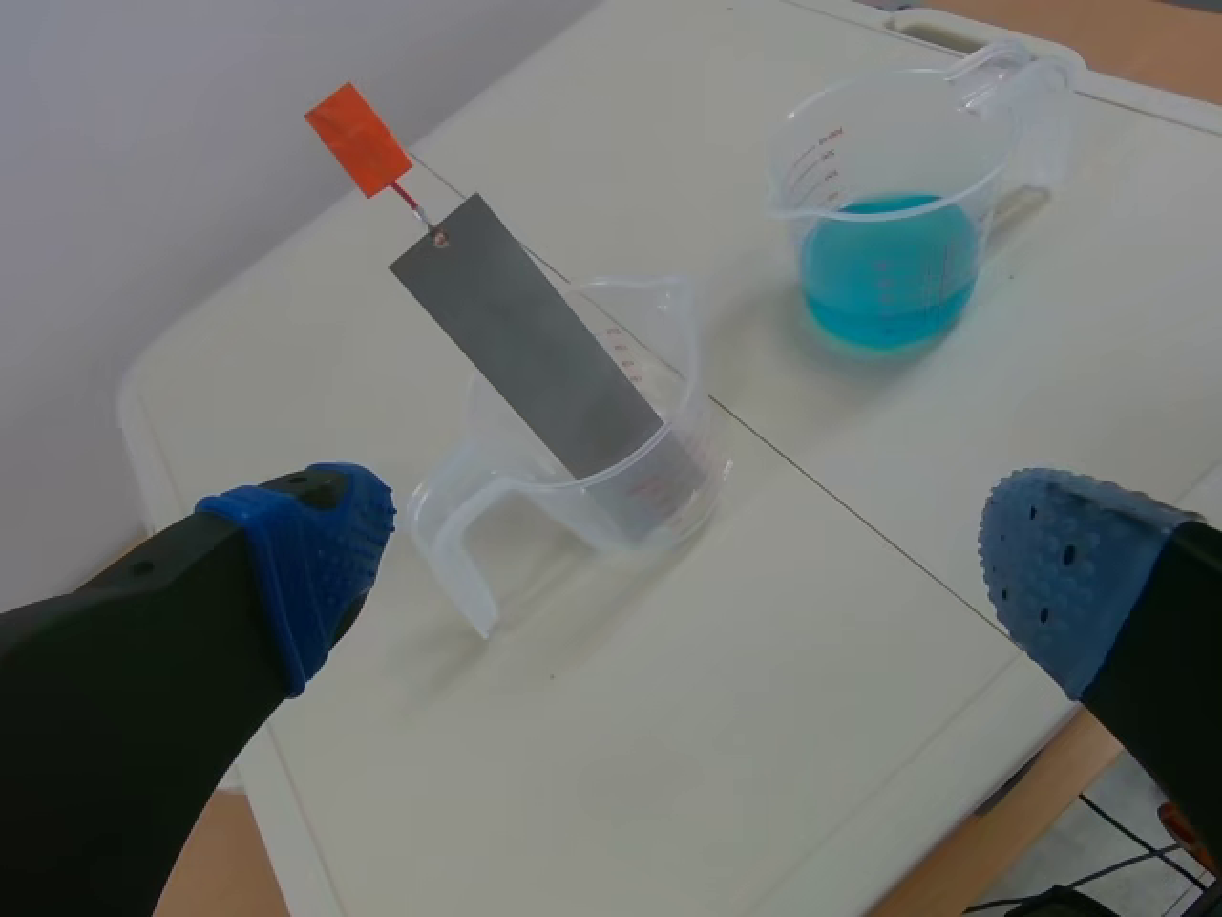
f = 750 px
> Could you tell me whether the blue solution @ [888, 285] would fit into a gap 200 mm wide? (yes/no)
yes
